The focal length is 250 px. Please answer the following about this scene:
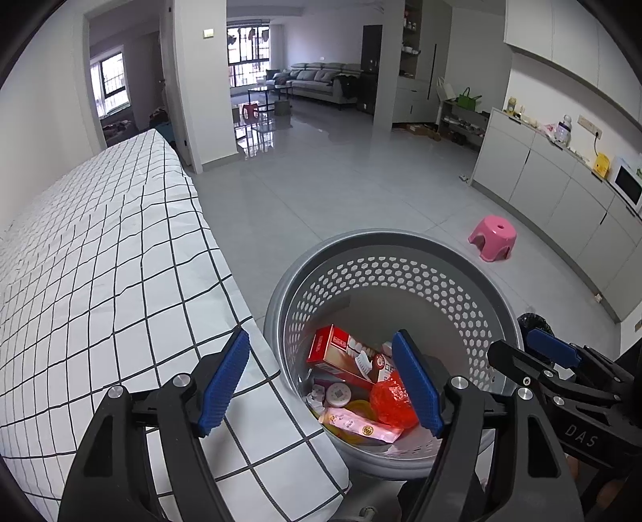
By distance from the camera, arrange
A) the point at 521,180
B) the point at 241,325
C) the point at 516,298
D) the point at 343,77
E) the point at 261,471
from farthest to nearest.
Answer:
the point at 343,77 > the point at 521,180 > the point at 516,298 > the point at 241,325 > the point at 261,471

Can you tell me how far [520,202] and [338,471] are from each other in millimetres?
2346

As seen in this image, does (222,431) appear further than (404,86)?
No

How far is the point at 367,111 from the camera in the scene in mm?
3543

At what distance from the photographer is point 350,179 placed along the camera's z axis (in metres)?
1.855

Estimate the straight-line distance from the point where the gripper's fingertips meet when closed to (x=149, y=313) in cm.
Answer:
15.5

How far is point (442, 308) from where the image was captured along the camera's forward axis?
315mm

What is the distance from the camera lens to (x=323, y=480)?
10.6 centimetres

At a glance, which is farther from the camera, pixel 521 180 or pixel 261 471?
pixel 521 180

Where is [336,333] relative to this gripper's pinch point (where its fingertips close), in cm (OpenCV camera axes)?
(2.0, 4.9, 18.5)

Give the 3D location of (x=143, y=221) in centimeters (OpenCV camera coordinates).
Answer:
(-23.6, -6.3, 26.1)

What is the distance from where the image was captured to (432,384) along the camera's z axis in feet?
0.238

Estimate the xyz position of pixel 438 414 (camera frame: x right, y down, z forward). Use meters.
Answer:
(0.037, 0.046, 0.061)

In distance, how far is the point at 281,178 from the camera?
6.022ft

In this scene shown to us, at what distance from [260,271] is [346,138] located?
215.3 cm

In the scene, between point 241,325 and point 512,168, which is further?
point 512,168

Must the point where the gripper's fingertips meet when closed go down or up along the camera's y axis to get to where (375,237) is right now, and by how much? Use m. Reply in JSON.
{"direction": "up", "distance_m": 0.072}

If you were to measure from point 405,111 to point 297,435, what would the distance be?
374.3 centimetres

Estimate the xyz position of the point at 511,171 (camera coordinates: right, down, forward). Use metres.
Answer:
(1.624, -0.828, 1.509)

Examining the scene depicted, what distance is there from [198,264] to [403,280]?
260mm

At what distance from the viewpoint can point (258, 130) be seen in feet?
9.227

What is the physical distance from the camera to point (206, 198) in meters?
1.649

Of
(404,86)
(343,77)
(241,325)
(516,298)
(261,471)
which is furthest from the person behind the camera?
(343,77)

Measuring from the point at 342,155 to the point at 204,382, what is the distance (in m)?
2.437

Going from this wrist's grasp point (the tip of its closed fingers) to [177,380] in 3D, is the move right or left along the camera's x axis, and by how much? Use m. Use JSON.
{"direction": "left", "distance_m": 0.048}

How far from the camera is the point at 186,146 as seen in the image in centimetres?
189.3

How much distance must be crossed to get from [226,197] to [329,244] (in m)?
1.629
